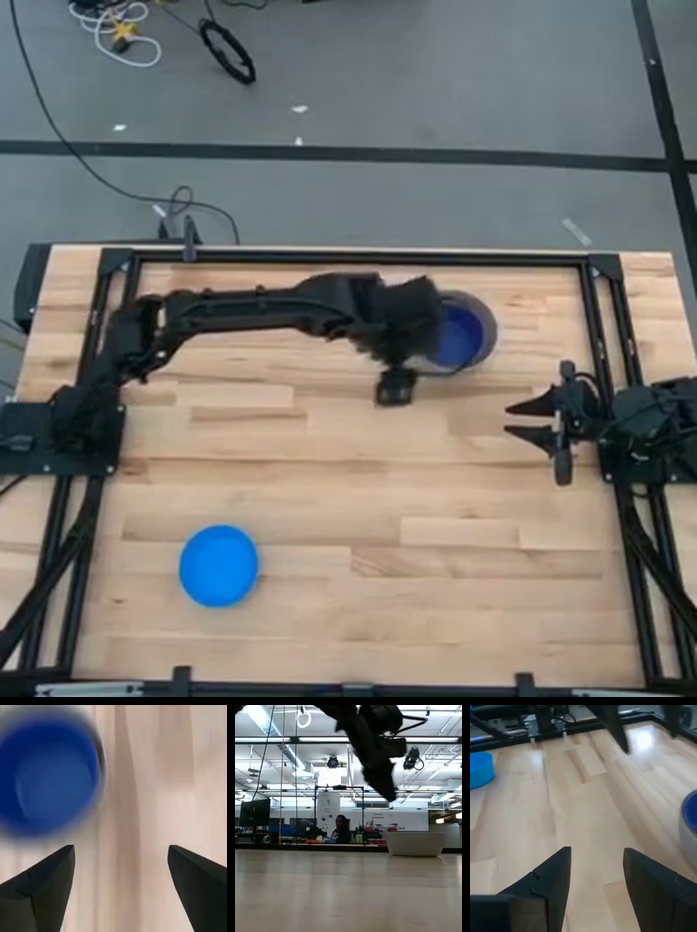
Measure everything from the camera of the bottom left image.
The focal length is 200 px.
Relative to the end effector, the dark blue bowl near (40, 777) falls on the left.
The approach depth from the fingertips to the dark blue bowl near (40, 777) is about 15 cm.
